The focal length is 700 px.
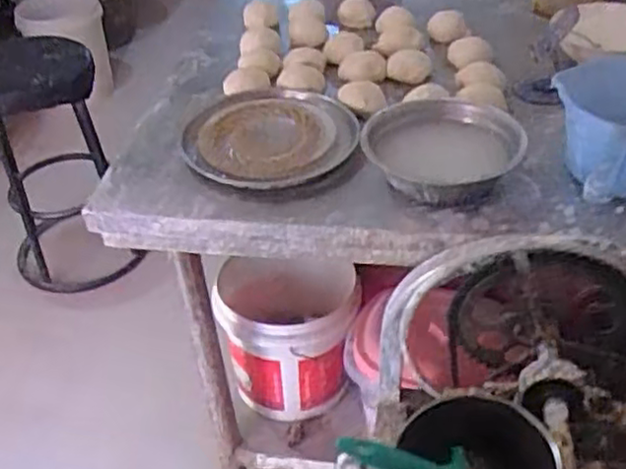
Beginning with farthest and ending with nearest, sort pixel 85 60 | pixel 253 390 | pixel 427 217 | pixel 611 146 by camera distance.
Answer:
pixel 85 60 → pixel 253 390 → pixel 427 217 → pixel 611 146

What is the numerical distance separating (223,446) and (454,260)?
2.134ft

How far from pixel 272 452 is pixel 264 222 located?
0.62m

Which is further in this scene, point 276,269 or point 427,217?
point 276,269

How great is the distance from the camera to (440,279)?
32.87 inches

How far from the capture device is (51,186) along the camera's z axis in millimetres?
1708

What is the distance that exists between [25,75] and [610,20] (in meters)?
1.17

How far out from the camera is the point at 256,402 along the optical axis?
131.4 cm

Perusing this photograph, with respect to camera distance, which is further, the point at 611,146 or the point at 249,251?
the point at 249,251

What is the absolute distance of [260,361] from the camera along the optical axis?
48.62 inches

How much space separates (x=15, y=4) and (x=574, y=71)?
1928 millimetres

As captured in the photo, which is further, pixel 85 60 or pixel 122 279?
pixel 122 279

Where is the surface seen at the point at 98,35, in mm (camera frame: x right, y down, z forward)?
(-729, -674, 2374)

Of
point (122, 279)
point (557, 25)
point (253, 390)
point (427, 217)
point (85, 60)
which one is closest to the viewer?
point (427, 217)

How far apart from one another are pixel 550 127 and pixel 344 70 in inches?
12.76

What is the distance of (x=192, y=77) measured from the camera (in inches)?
42.10

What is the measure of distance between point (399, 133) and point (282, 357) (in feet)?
1.54

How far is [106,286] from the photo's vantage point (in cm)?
181.0

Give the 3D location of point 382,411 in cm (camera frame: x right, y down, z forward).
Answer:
(9.9, 25.1, 100.3)

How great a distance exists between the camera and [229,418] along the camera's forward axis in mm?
1218

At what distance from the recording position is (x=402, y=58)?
1.11 m

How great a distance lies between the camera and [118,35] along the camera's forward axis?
2.38 m

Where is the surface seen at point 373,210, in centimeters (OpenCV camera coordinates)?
(7.2, -2.9, 84.4)
